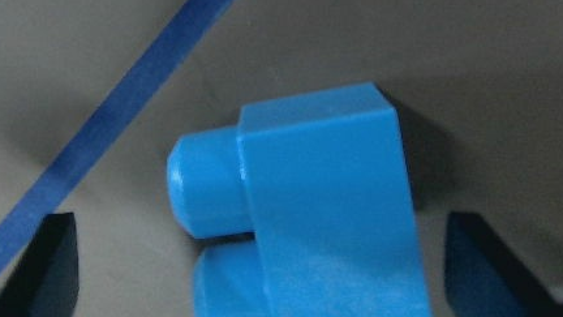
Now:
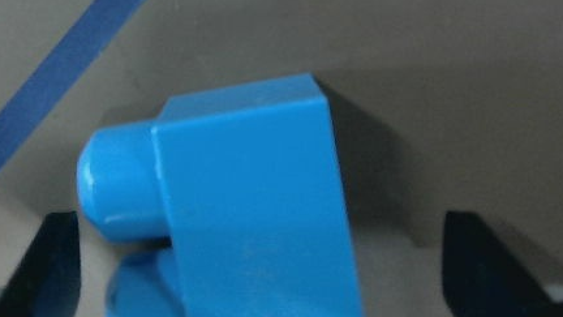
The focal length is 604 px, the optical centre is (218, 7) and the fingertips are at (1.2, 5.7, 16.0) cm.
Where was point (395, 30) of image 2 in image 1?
[451, 41]
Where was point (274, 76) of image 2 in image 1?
[339, 85]
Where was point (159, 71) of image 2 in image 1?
[233, 81]
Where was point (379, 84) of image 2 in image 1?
[437, 91]
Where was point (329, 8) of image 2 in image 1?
[389, 22]
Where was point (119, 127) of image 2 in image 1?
[203, 133]
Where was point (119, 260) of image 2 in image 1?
[198, 253]
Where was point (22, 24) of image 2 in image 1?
[108, 40]
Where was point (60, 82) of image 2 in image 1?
[143, 92]
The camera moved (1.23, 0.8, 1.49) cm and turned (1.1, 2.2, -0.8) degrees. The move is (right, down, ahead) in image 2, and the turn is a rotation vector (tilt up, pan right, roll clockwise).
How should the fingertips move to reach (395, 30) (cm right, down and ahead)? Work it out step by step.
Same point in image 1: (451, 41)
Lens distortion: small
Without the rotation = (451, 41) rotated by (-1.1, -2.2, 0.8) degrees = (424, 55)
Parallax in x = 424 - 395 = 29 px
Pixels from centre = 424 - 218 = 206 px
Depth = (focal length * move right - pixels from centre * move ahead) / parallax = (604 * 1.23 - 206 * 1.49) / 29 = (742.92 - 306.94) / 29 = 435.98 / 29 = 15.0 cm
Right of the camera = (x - centre x) * depth / focal length = (395 - 218) * 15.0 / 604 = 4.4 cm
Down from the camera = (y - centre y) * depth / focal length = (30 - 7) * 15.0 / 604 = 0.6 cm
From the fingertips = (right, down, depth) - fingertips = (4.4, 0.6, 15.0) - (1.2, 5.7, 16.0) = (3.2, -5.1, -1.0) cm
Between the fingers? no
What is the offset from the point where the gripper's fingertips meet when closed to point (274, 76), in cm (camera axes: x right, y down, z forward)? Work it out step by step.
Same point in image 1: (339, 85)
Lens distortion: small
Without the rotation = (339, 85) rotated by (-1.1, -2.2, 0.8) degrees = (314, 98)
Parallax in x = 314 - 274 = 40 px
Pixels from centre = 314 - 218 = 96 px
Depth = (focal length * move right - pixels from centre * move ahead) / parallax = (604 * 1.23 - 96 * 1.49) / 40 = (742.92 - 143.04) / 40 = 599.88 / 40 = 15.0 cm
Right of the camera = (x - centre x) * depth / focal length = (274 - 218) * 15.0 / 604 = 1.4 cm
Down from the camera = (y - centre y) * depth / focal length = (76 - 7) * 15.0 / 604 = 1.7 cm
From the fingertips = (right, down, depth) - fingertips = (1.4, 1.7, 15.0) - (1.2, 5.7, 16.0) = (0.2, -4.0, -1.0) cm
Between the fingers? no
